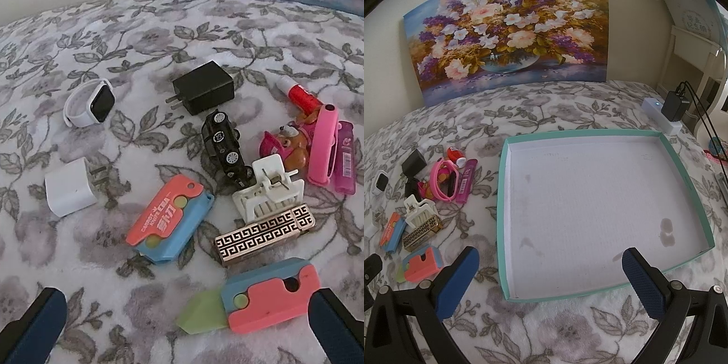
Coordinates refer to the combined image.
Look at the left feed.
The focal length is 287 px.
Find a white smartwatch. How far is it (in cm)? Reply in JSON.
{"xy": [89, 102], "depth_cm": 27.1}
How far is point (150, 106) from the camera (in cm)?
29.6
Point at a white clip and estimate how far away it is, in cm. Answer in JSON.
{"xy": [267, 189], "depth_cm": 19.2}
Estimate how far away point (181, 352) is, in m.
0.191
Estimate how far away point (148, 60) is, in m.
0.334
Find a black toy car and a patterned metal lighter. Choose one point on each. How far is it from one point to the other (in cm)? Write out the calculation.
Black toy car: pixel (226, 148), depth ≈ 22.4 cm
Patterned metal lighter: pixel (265, 237), depth ≈ 20.6 cm
Difference in the image plane ≈ 7.5 cm
Depth difference = 22.4 − 20.6 = 1.8 cm
Distance = √(difference in the image plane² + depth difference²) = √(7.5² + 1.8²) = 7.7 cm
